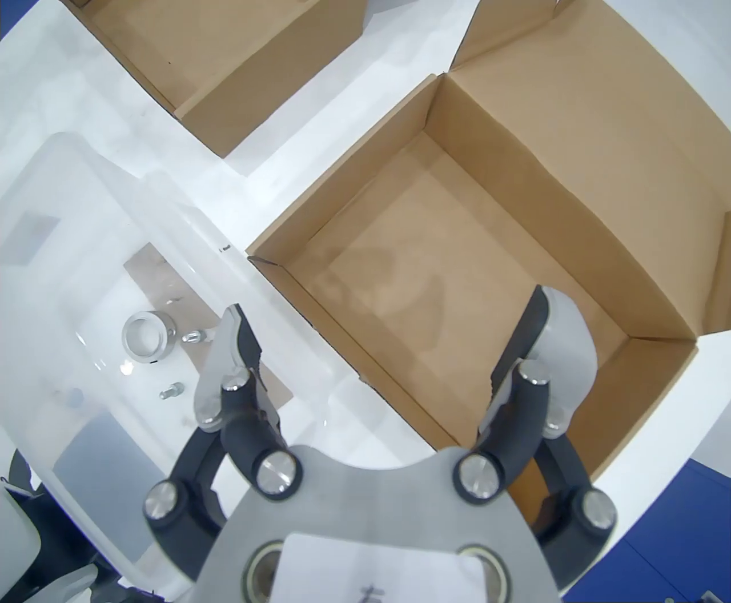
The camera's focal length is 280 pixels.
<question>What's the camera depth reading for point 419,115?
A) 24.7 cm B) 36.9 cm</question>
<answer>A)</answer>
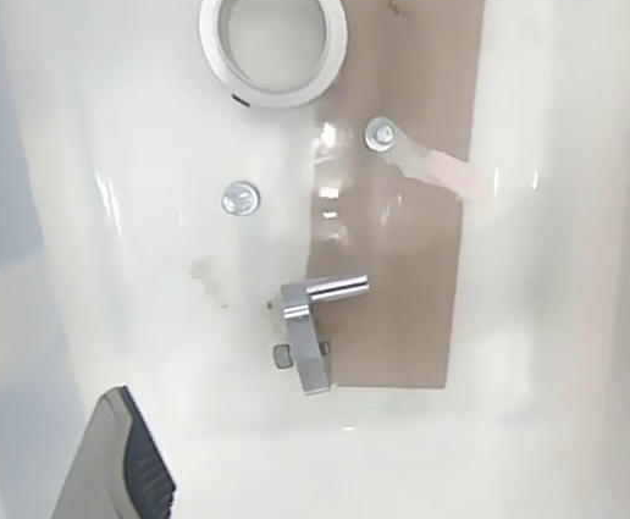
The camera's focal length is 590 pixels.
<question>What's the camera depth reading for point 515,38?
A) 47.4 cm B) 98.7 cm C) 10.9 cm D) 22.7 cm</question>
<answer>D)</answer>
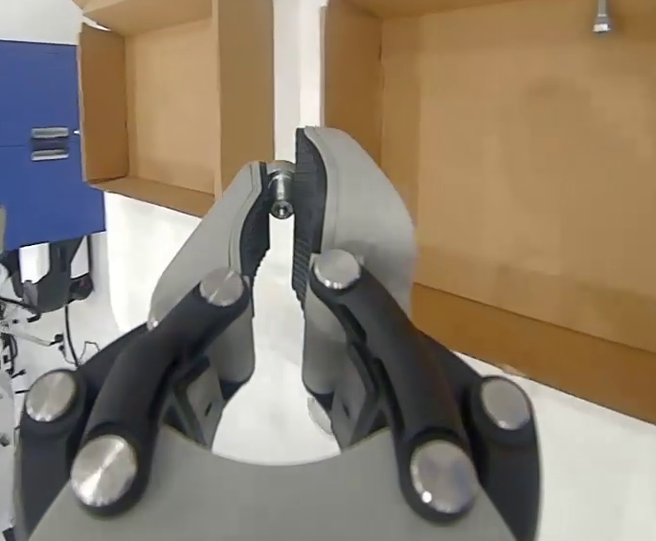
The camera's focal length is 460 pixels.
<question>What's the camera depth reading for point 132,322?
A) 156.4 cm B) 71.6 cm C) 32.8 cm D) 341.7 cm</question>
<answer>B)</answer>
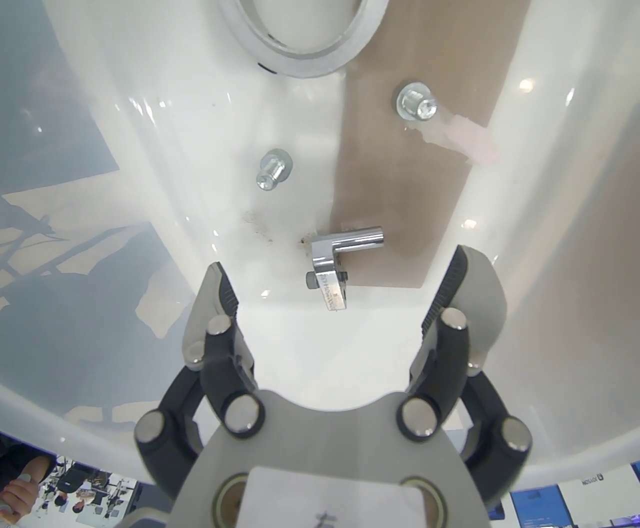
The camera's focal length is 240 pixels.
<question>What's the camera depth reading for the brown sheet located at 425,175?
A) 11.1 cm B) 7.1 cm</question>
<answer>A)</answer>
